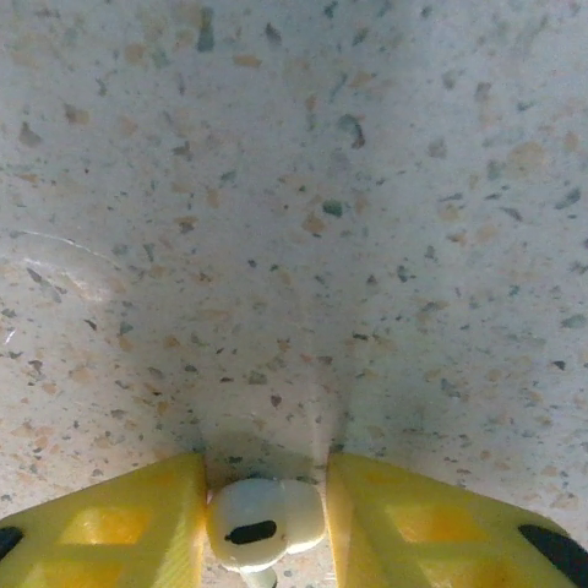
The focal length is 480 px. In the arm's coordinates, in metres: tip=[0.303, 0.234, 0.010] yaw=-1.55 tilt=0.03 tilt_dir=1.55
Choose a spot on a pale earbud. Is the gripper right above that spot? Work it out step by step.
Pale earbud: at (261, 520)
Going straight down, the gripper lands at: (266, 477)
Gap right in the image ≈ 0.000 m
Gap up in the image ≈ -0.002 m
Image right, in the arm's axes = (cos(yaw), sin(yaw)) = (cos(-1.55), sin(-1.55)) = (0.021, -1.000)
Image up, in the arm's axes = (-sin(yaw), cos(yaw)) = (1.000, 0.021)
Move = gap right × image right + gap up × image up = 0.000 × (0.021, -1.000) + (-0.002) × (1.000, 0.021) = (-0.002, 0.000) m
Goal = tip + move = (0.303, 0.234) + (-0.002, 0.000) = (0.301, 0.234) m
Length of the move = √((-0.002)² + 0.000²) = 0.002 m
Lined up (within 0.02 m)? 0.002 < 0.02, so yes
